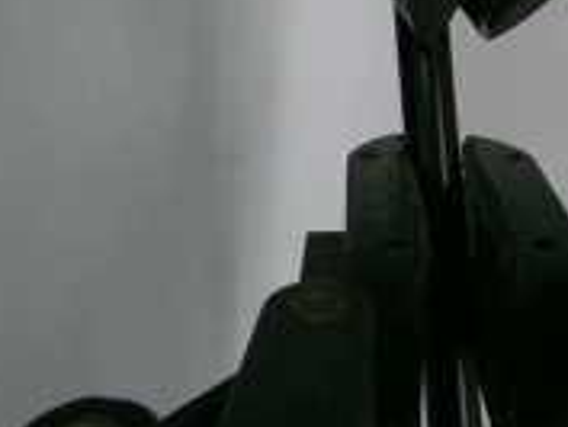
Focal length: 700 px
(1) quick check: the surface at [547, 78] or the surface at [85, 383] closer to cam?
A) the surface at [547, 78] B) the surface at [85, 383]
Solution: B) the surface at [85, 383]
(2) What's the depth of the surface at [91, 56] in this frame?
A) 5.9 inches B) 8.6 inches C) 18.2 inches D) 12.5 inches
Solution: A) 5.9 inches
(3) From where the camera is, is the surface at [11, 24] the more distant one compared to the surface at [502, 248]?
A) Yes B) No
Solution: A) Yes
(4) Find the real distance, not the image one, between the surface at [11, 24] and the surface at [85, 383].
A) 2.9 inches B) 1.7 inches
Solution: A) 2.9 inches
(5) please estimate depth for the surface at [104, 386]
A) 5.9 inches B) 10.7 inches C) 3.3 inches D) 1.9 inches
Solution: A) 5.9 inches
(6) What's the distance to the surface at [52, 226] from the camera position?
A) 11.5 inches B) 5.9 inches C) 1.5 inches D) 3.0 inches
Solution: B) 5.9 inches
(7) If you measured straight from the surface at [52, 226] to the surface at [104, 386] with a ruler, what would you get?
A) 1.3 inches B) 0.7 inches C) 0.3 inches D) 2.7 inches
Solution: A) 1.3 inches
